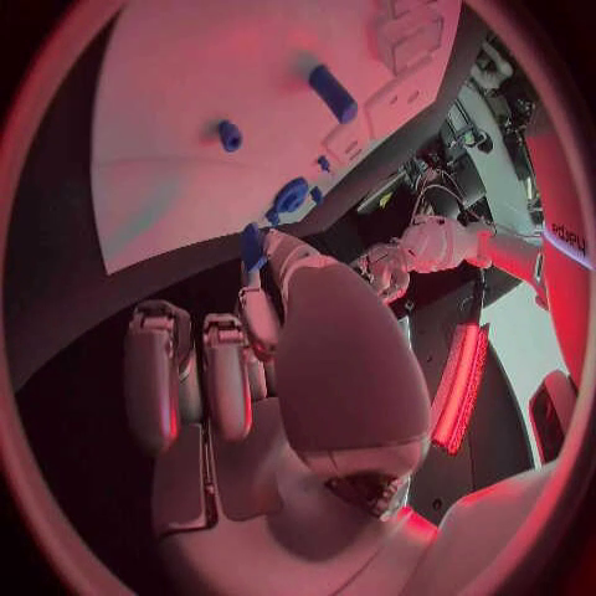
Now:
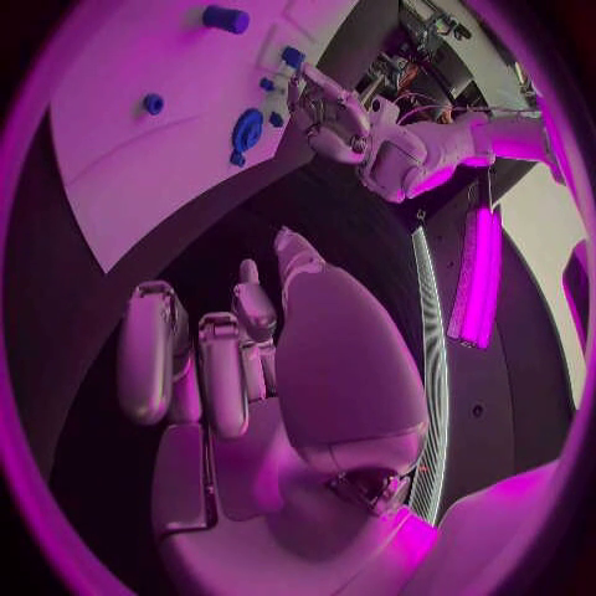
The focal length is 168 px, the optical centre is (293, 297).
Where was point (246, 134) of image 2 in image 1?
[291, 199]
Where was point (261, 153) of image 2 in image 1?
[292, 217]
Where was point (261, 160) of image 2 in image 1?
[288, 222]
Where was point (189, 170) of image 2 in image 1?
[227, 211]
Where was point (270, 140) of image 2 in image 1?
[303, 209]
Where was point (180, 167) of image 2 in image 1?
[222, 205]
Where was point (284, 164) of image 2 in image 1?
[304, 229]
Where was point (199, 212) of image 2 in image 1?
[218, 250]
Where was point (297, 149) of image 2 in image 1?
[319, 219]
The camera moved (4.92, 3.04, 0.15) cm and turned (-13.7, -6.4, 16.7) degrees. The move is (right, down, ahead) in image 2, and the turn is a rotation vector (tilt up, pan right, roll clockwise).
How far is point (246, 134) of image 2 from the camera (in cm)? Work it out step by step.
Same point in image 1: (291, 199)
Lens distortion: too large to triangulate
Depth ≈ 20.1 cm
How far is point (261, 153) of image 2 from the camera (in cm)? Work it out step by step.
Same point in image 1: (292, 217)
Lens distortion: too large to triangulate
Depth ≈ 30.8 cm
